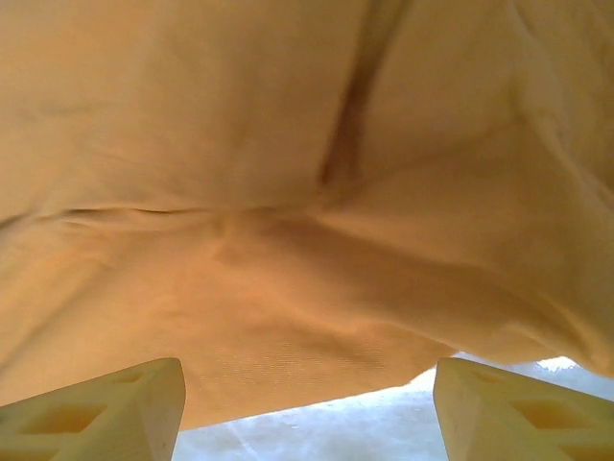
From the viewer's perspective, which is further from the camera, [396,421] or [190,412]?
[190,412]

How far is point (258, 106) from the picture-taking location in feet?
0.470

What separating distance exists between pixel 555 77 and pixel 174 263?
0.157 metres

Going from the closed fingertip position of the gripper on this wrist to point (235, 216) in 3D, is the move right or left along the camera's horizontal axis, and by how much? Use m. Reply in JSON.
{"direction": "left", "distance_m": 0.030}

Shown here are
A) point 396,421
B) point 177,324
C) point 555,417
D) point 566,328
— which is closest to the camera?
point 555,417

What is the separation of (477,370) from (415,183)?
0.222 ft

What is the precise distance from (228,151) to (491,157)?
0.096 meters

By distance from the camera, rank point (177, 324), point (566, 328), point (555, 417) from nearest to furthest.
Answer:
point (555, 417) < point (566, 328) < point (177, 324)

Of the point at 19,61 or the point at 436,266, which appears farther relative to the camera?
the point at 19,61

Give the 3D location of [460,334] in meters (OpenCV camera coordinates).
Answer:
(0.052, 0.034, 0.127)

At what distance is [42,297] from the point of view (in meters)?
0.194

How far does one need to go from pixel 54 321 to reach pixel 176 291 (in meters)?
0.080

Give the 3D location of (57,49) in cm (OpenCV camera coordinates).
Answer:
(-11.1, -8.2, 16.6)

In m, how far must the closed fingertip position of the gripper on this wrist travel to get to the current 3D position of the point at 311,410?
0.076

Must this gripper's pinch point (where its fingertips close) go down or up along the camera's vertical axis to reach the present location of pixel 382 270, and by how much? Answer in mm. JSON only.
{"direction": "up", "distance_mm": 22}

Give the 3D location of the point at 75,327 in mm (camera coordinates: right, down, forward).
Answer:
(-118, 48, 191)

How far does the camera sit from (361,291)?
0.455ft

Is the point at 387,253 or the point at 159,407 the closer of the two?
the point at 159,407

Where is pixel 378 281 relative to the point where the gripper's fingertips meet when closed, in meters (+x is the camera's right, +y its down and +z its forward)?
(0.025, -0.018, 0.044)

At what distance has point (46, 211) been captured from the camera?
183 millimetres

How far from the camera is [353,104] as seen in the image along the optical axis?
13.3cm

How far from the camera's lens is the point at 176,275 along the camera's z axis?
16.7cm

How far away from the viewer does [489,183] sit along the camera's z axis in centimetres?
12.5

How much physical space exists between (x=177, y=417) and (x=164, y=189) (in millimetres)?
100

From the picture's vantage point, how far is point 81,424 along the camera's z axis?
73mm

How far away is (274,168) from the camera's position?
0.478 ft

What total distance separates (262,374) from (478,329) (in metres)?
0.089
